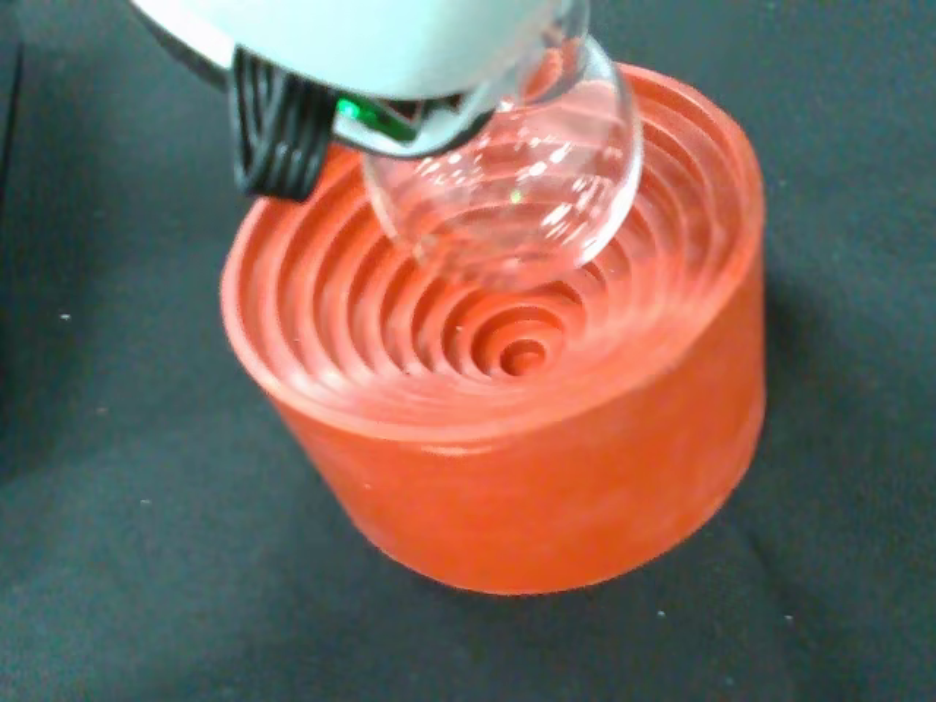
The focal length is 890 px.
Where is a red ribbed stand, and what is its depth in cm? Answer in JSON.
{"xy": [531, 442], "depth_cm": 12.7}
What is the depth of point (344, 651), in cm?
16.4
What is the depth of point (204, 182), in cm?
27.8
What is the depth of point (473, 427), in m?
0.13
